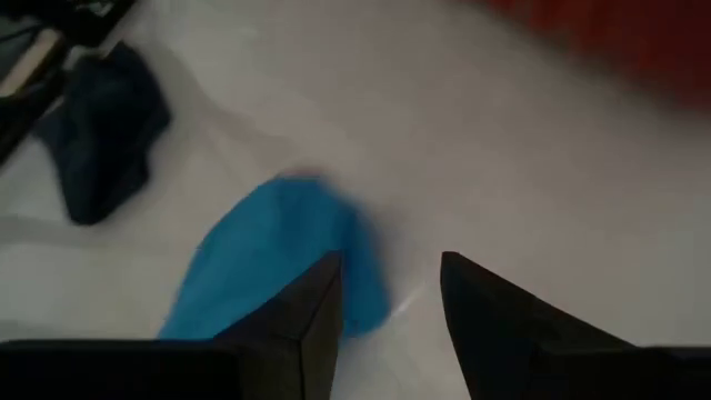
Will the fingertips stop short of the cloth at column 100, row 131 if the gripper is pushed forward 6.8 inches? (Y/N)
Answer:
Y
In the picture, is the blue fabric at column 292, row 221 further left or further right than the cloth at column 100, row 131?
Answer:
Right
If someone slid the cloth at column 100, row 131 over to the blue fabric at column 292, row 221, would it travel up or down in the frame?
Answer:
Down
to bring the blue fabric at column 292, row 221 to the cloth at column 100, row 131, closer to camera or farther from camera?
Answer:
Farther
